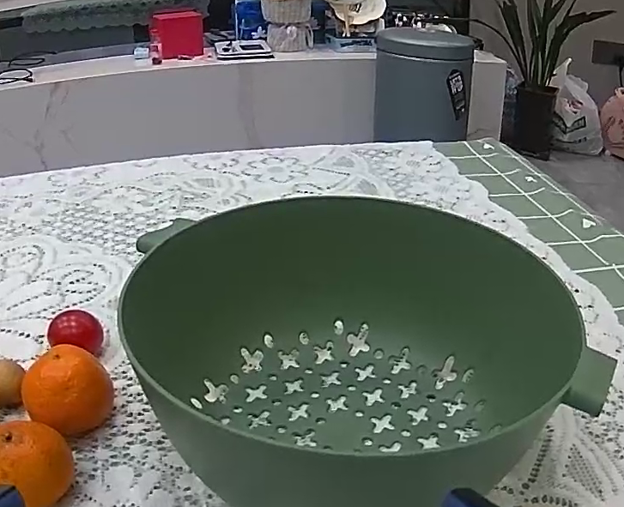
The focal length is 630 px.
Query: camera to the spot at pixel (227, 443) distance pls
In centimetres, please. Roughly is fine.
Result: 19
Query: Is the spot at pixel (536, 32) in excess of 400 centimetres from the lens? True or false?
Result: false
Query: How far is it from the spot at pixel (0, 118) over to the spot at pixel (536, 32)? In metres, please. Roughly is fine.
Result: 1.55
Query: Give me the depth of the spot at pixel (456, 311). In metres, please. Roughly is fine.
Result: 0.34
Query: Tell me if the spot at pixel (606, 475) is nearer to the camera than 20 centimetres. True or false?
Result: false
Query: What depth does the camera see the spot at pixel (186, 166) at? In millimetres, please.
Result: 622
